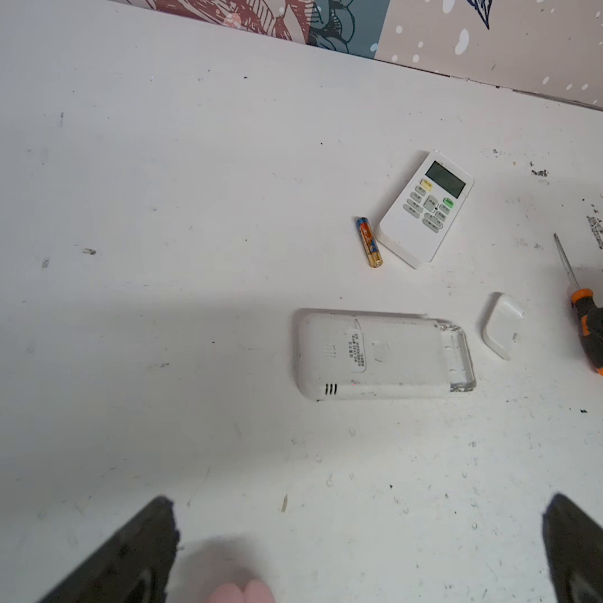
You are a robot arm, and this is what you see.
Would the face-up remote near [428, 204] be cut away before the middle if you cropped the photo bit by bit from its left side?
No
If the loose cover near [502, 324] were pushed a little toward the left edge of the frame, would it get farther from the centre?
No
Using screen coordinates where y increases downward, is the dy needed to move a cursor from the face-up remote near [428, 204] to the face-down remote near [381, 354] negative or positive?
Positive
